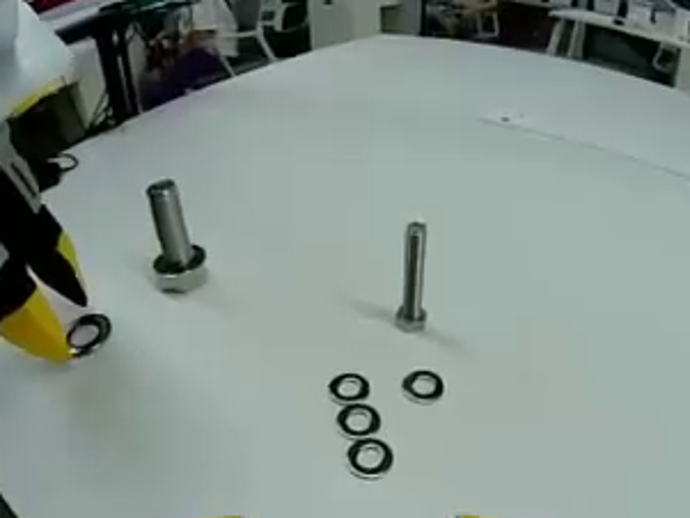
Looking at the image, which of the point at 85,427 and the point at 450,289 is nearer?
the point at 85,427

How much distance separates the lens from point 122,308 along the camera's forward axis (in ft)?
0.921

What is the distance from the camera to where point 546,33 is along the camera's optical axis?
13.872 feet

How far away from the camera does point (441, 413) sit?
0.208 metres

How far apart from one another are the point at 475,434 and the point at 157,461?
0.142m

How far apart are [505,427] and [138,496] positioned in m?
0.164

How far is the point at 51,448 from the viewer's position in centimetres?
19.1

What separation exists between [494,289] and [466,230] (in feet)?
0.225

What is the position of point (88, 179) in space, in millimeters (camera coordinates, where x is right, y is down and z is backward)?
(-275, -92, -467)

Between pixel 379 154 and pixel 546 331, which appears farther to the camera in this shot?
pixel 379 154

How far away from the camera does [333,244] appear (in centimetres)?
32.8

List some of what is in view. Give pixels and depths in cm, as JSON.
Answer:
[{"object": "thick stud", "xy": [170, 228], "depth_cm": 27.5}]

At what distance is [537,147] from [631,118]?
269 mm

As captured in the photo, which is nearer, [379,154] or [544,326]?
[544,326]

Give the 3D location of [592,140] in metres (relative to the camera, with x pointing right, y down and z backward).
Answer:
(0.289, -0.144, -0.503)

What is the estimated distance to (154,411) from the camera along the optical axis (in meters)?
0.213

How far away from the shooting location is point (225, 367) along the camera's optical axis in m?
0.236

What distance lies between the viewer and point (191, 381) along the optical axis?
229 mm
